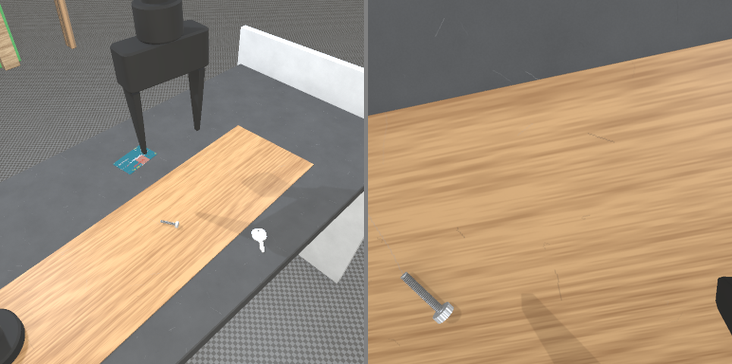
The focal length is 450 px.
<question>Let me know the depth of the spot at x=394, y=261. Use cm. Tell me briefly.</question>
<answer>25 centimeters or so.</answer>
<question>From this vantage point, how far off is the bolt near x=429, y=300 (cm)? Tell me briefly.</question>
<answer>25 centimeters, roughly.</answer>
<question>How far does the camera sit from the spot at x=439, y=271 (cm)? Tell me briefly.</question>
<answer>Roughly 25 centimeters.</answer>
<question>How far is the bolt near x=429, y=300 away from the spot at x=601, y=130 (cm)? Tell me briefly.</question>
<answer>They're about 13 centimeters apart.</answer>
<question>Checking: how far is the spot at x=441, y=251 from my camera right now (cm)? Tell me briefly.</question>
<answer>I'd say 24 centimeters.</answer>
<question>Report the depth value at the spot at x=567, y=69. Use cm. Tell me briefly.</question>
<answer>Maybe 22 centimeters.</answer>
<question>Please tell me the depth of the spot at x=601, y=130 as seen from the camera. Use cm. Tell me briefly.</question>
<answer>About 23 centimeters.</answer>
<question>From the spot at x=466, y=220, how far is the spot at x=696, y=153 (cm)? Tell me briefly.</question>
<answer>approx 12 centimeters</answer>
